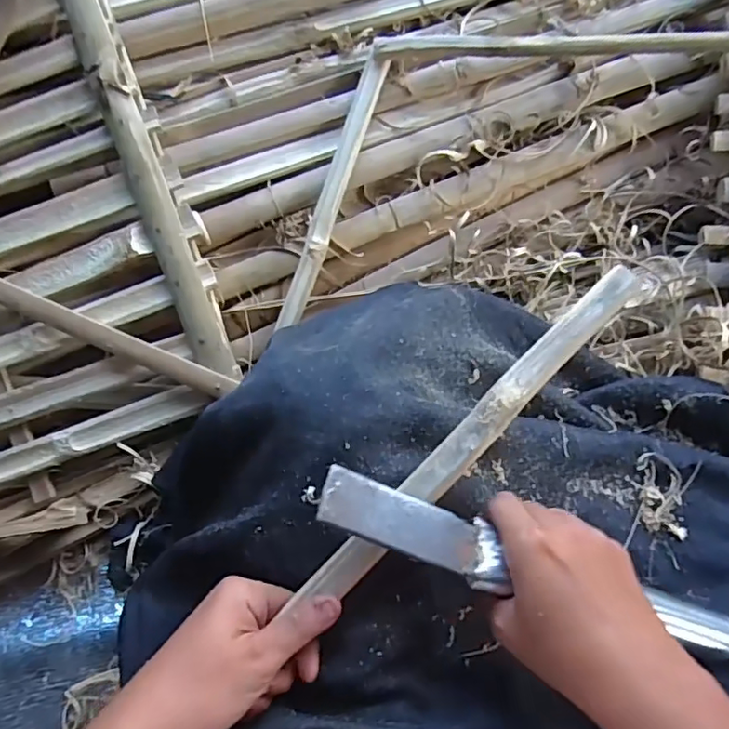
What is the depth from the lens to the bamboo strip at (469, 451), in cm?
34.3
